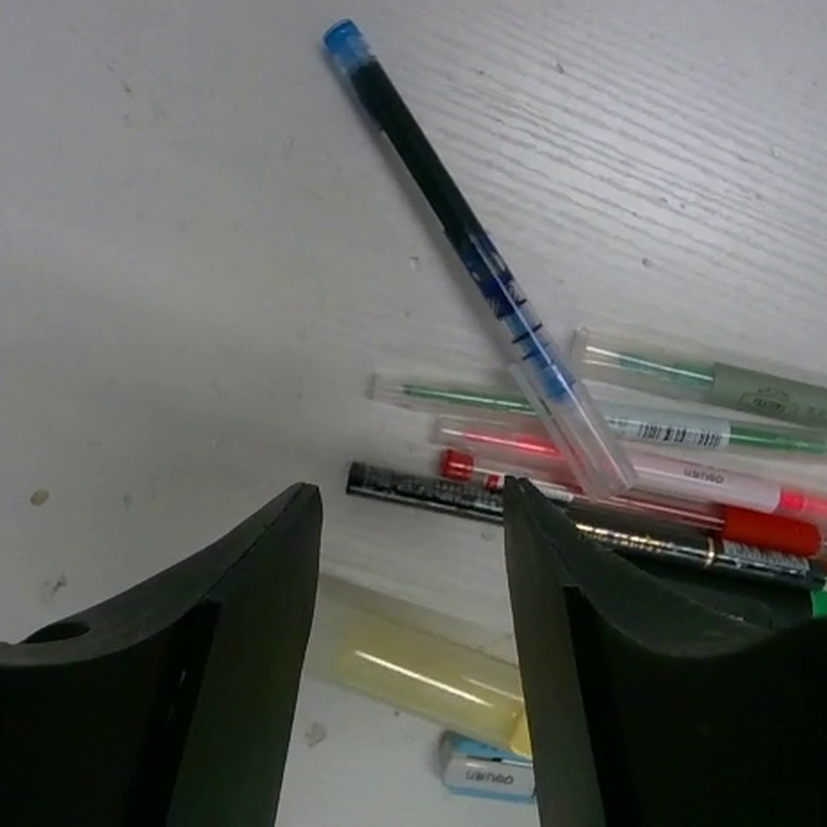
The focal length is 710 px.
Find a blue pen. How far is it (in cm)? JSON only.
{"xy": [558, 394], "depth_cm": 19.5}
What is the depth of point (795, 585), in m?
0.204
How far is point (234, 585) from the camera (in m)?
0.090
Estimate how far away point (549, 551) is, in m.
0.099
